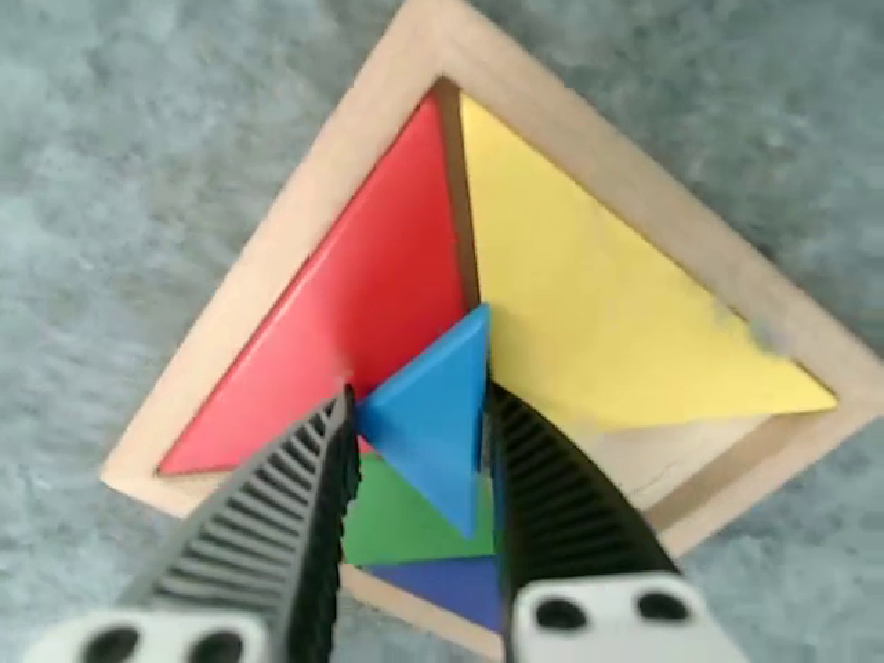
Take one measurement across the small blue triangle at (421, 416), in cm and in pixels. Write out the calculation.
True span ≈ 2.4 cm
Endpoints: (359, 412), (480, 420)
Apparent span = √((480 − 359)² + (420 − 412)²) = 121 px
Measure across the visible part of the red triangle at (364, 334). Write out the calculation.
True span ≈ 2.7 cm
Endpoints: (291, 281), (404, 363)
Apparent span = √((404 − 291)² + (363 − 281)²) = 140 px
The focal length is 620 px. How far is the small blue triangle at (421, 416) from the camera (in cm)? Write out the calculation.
Depth = focal length × true span ÷ apparent span = 620 × 2.4 ÷ 121 = 12.3 cm
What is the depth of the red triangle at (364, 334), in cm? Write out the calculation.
Depth = focal length × true span ÷ apparent span = 620 × 2.7 ÷ 140 = 12.0 cm
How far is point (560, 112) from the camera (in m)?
0.101
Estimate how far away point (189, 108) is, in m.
0.107
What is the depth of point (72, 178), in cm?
11.3
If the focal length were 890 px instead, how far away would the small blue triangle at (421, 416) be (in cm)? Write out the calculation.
Depth = focal length × true span ÷ apparent span = 890 × 2.4 ÷ 121 = 17.7 cm
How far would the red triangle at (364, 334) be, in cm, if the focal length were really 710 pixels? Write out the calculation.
Depth = focal length × true span ÷ apparent span = 710 × 2.7 ÷ 140 = 13.7 cm
